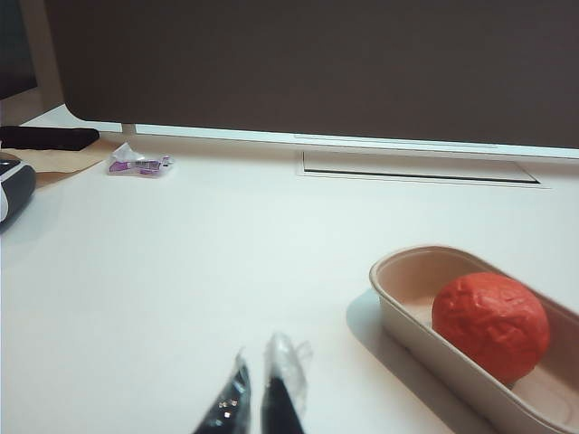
quick check: pixel (208,51) or pixel (365,265) closer to cam?
Pixel (365,265).
quick check: pixel (178,329) or pixel (88,267) closer to cam?
Pixel (178,329).
quick check: pixel (444,251) or pixel (517,102) closer to cam?
Pixel (444,251).
Estimate the camera's range to pixel (49,88). I need it in centimetres.
80.3 cm.
Compute the norm of the vector from pixel (208,51) to pixel (517,102). I need it in centimetres.
52.1 cm.
